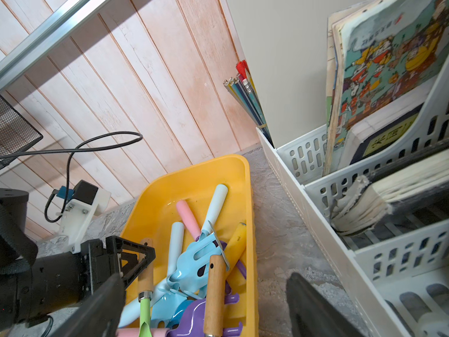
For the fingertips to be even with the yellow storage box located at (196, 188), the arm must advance 309 millimetres.
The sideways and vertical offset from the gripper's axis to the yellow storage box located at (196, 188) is 27 millimetres left and 132 millimetres down.
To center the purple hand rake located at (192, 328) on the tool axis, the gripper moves 19 millimetres left and 182 millimetres down.
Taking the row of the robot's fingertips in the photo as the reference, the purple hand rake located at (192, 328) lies below it.
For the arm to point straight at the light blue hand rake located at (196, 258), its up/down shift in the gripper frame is 161 millimetres down.
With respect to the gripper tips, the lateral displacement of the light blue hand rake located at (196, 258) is 19 millimetres left.
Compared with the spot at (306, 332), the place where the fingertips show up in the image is higher.
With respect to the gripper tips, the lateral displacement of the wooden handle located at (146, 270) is 93 millimetres left.
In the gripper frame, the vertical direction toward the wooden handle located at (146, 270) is down.
